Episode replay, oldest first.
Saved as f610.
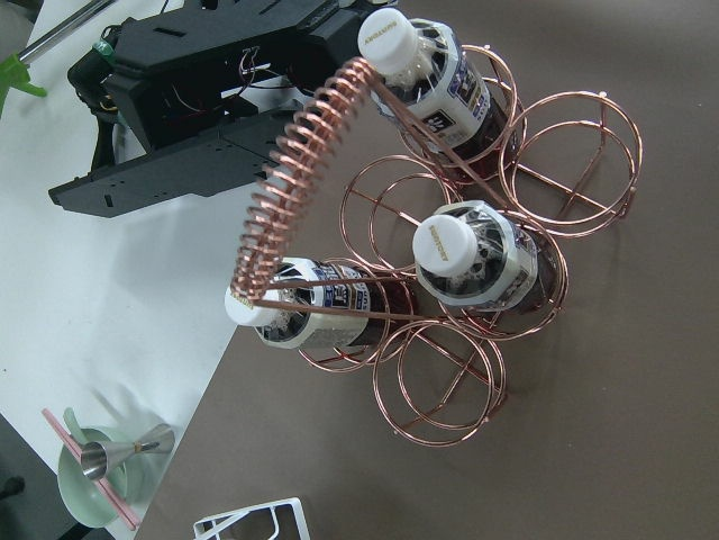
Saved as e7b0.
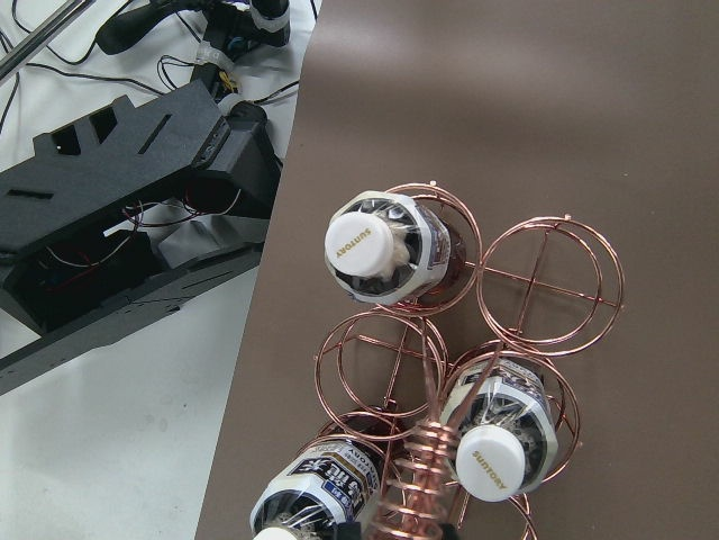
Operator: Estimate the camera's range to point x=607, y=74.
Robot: 425 mm
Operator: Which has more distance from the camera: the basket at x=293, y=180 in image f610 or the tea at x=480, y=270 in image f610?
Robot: the tea
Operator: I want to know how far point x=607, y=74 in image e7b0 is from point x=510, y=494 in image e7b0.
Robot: 346 mm
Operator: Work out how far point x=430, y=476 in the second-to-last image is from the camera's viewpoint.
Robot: 471 mm
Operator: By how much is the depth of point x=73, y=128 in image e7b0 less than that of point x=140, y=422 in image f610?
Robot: 225 mm
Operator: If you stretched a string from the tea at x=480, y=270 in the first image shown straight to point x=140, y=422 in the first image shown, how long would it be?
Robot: 620 mm
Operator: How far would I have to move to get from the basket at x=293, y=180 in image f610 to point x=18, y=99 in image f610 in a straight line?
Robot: 871 mm
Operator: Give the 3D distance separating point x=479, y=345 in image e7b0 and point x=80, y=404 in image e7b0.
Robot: 485 mm
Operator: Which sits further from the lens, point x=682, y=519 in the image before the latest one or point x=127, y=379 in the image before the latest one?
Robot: point x=127, y=379 in the image before the latest one
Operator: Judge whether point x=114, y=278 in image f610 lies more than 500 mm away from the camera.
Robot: yep
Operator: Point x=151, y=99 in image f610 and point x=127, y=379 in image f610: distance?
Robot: 406 mm
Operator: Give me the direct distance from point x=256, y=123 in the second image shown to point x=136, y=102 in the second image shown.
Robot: 202 mm
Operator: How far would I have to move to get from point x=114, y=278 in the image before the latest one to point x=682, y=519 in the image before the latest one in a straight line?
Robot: 729 mm
